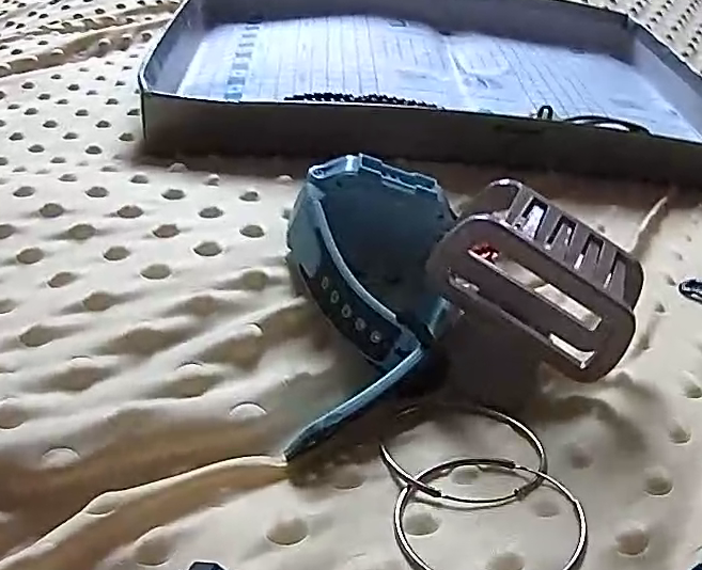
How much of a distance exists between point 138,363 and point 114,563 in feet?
0.186

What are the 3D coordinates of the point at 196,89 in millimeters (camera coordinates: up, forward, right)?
(117, 369, -93)

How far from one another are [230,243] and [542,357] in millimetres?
109

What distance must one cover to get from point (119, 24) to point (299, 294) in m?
0.407

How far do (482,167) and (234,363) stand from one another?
0.181 meters

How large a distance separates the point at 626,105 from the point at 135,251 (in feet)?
1.128

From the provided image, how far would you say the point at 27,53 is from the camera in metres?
0.395

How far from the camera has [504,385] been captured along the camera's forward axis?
0.613 ft

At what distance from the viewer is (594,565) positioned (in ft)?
0.418

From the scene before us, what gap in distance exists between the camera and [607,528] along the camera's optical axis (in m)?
0.135

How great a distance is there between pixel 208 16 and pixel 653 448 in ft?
1.420

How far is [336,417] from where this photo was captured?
0.517ft

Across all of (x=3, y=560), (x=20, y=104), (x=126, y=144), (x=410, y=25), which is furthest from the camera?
(x=410, y=25)

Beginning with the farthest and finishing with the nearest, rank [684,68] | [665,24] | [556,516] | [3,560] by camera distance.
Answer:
[665,24]
[684,68]
[556,516]
[3,560]

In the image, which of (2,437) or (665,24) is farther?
(665,24)

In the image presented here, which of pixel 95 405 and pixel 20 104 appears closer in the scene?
pixel 95 405

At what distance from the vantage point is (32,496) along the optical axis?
0.134m

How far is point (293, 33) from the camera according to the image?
1.434 feet

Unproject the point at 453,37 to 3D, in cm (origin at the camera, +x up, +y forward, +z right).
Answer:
(19.1, 47.3, 7.1)

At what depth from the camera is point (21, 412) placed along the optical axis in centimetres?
14.6

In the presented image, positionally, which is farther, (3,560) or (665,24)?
(665,24)

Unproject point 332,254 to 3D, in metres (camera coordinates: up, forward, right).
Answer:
(0.009, 0.195, -0.005)

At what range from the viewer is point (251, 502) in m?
0.145
